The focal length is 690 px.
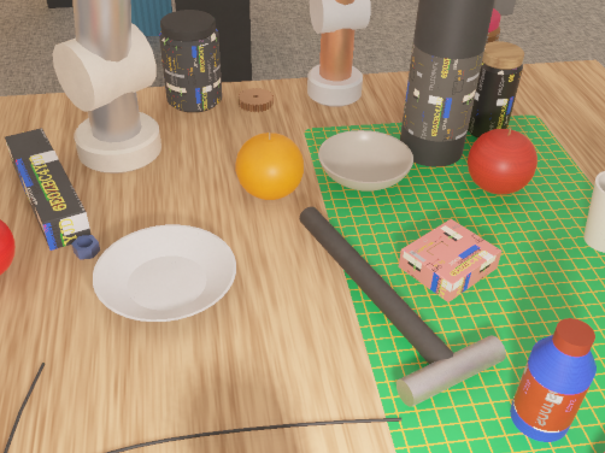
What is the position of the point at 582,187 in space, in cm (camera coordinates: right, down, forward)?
(36.5, -5.1, 90.2)

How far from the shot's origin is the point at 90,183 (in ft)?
2.898

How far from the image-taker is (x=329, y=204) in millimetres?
861

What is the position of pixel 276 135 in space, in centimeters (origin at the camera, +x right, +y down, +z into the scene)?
(-3.2, -11.0, 84.0)

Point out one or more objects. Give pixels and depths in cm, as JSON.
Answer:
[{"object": "box", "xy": [47, 188], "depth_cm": 80.4}, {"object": "jar", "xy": [191, 60], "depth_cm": 96.7}]

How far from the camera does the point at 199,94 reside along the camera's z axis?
1003 millimetres

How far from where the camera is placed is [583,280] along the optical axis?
2.510ft

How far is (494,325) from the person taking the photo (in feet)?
2.324

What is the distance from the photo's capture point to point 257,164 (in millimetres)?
814

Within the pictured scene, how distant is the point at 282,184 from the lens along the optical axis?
0.824 m

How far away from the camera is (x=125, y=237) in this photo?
76.8 centimetres
